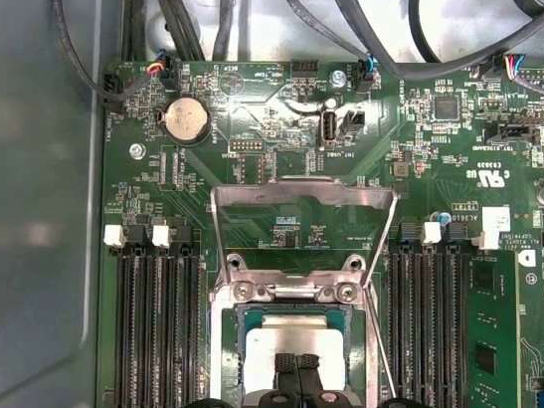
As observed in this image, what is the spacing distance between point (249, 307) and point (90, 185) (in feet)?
0.30

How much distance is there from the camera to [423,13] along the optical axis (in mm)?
206

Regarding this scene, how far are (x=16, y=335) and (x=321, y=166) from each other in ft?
0.45

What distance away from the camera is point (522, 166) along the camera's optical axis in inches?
7.26

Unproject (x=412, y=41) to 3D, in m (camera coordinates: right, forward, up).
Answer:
(0.072, 0.203, 0.083)

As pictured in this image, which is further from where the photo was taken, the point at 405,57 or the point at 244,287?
the point at 405,57

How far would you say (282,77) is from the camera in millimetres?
190

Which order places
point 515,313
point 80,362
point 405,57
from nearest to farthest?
point 515,313, point 80,362, point 405,57

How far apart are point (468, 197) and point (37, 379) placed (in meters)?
0.19

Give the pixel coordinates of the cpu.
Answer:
(266, 339)

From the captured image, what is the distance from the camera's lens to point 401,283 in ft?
0.58

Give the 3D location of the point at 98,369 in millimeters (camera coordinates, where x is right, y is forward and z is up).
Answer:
(-79, 177, -76)

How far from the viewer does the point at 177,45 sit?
0.20 meters

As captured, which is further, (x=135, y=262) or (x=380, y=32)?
(x=380, y=32)

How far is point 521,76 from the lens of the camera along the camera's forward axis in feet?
0.62

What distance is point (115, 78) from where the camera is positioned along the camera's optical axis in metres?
0.18

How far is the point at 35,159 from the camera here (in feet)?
0.46

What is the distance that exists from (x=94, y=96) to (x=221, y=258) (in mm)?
95
